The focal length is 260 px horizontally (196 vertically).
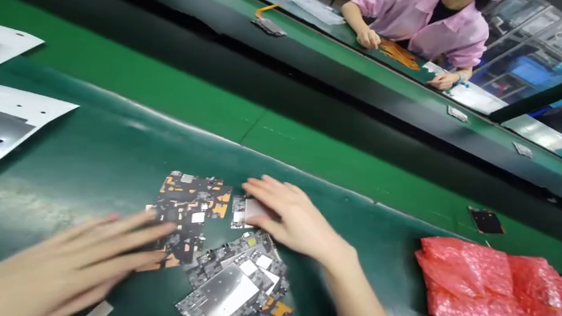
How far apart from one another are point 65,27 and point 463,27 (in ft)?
3.925

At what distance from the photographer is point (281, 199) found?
352 mm

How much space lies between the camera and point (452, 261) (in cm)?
43.6

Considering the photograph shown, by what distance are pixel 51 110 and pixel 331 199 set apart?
1.455 feet

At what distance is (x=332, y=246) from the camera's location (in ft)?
1.098

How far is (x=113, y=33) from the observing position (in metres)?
0.468

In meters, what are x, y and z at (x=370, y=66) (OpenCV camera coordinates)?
(0.297, -0.399, 0.773)

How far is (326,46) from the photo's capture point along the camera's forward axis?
0.732 meters

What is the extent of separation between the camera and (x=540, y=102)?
2.760 feet

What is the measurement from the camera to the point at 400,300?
444mm

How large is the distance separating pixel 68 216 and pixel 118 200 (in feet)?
0.158

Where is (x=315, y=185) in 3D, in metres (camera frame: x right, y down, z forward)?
(0.062, 0.061, 0.464)

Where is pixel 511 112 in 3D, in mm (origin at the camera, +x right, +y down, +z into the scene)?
(890, -225, 891)

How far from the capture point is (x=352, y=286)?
0.326 metres

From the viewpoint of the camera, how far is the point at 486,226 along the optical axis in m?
0.598
